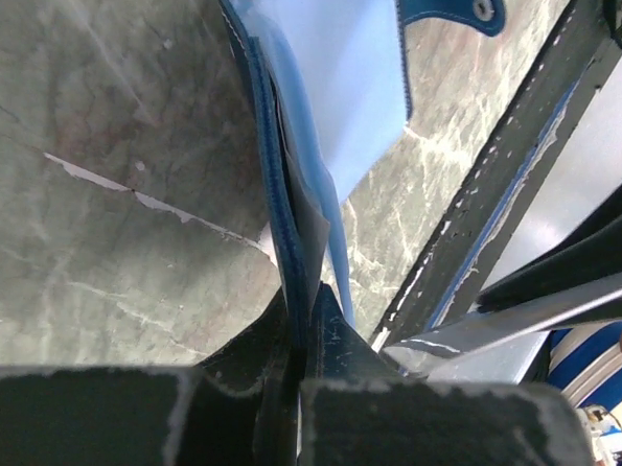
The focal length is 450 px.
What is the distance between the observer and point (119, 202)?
5.47 inches

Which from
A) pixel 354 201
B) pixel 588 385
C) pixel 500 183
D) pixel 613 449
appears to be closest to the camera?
pixel 354 201

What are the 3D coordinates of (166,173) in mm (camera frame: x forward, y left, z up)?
(146, 46, 19)

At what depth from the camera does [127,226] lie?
14.4 cm

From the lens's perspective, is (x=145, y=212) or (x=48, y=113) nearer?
(x=48, y=113)

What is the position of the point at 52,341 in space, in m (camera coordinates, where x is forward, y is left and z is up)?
(0.144, 0.081, -0.034)

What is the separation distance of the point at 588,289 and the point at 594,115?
38.7 cm

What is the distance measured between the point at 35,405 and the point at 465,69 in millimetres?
247

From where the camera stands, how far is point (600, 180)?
532 mm

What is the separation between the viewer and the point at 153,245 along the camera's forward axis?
0.154 m

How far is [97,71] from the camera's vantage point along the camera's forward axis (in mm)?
120

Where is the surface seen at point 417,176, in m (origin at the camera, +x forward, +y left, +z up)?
(0.248, -0.059, 0.031)

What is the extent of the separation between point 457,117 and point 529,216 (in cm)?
19.0

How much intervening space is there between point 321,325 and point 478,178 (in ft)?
0.768

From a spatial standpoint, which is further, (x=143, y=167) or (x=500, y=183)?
(x=500, y=183)

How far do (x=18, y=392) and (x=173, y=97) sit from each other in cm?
11.7

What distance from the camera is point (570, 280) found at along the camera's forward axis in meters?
0.098

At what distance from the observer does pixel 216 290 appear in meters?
0.182

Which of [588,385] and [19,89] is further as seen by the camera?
[588,385]

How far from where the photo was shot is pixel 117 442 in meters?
0.031

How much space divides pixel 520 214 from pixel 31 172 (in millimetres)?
354

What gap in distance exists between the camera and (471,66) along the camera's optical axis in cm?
23.8

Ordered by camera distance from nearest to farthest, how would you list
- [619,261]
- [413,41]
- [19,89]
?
[619,261] < [19,89] < [413,41]
